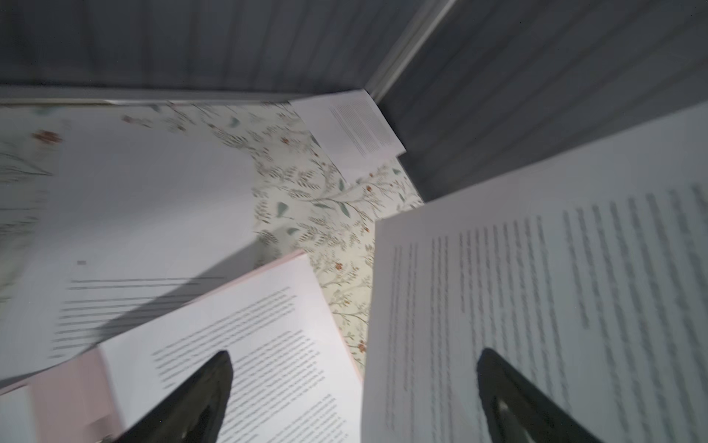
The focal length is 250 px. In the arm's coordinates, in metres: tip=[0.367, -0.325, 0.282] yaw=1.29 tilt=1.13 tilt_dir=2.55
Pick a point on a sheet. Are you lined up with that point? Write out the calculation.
Sheet: pixel (266, 319)
Where the gripper would land, going straight down: (224, 385)
Error right in the image: about 0.033 m
Error up in the image: about 0.071 m
Image right, in the arm's axes = (cos(yaw), sin(yaw)) = (cos(1.29), sin(1.29)) = (0.277, 0.961)
Image up, in the arm's axes = (-sin(yaw), cos(yaw)) = (-0.961, 0.277)
Move = error right * image right + error up * image up = 0.033 * (0.277, 0.961) + 0.071 * (-0.961, 0.277) = (-0.059, 0.051) m
Goal = tip + move = (0.367, -0.325) + (-0.059, 0.051) = (0.308, -0.274) m
Distance to move = sqrt((-0.059)^2 + 0.051^2) = 0.078 m
Lined up (within 0.02 m)? 0.078 >= 0.02, so no
